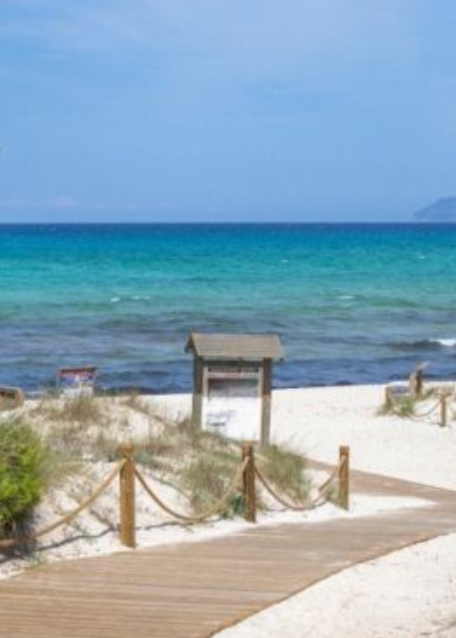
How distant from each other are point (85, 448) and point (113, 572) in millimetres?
3834

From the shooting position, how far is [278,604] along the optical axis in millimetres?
9567

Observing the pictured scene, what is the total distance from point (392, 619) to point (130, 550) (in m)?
2.97

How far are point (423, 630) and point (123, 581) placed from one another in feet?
8.67

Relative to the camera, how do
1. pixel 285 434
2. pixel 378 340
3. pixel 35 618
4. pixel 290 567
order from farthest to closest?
pixel 378 340, pixel 285 434, pixel 290 567, pixel 35 618

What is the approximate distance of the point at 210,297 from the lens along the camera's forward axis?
6494cm

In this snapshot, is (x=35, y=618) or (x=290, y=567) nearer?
(x=35, y=618)

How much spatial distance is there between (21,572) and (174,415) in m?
8.90

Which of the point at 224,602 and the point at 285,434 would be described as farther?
the point at 285,434

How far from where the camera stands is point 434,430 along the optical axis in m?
25.6

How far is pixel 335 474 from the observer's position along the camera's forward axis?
1540 centimetres

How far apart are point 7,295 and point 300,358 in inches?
1020

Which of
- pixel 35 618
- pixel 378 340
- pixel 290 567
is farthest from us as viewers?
pixel 378 340

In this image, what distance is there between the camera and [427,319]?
53.9m

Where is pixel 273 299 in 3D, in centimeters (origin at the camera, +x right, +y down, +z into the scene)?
(261, -111, 6465)

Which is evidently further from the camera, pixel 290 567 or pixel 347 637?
pixel 290 567

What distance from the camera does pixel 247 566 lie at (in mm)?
10787

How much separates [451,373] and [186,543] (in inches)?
1117

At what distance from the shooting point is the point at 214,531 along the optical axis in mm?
12549

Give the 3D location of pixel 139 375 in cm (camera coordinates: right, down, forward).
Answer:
(-287, 186, 3672)

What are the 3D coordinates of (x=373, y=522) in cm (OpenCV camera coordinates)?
(182, 255, 1385)

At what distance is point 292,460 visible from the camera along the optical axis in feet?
53.6

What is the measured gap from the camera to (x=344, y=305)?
6017 cm
